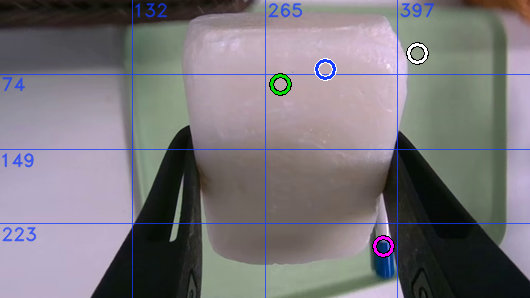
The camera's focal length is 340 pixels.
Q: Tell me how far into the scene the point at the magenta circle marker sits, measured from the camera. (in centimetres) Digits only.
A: 33.7
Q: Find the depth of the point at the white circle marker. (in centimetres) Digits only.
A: 34.8
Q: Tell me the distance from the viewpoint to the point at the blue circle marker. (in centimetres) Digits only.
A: 8.4
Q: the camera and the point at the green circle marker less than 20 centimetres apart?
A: Yes.
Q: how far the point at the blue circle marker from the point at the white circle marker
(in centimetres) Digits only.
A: 30.9
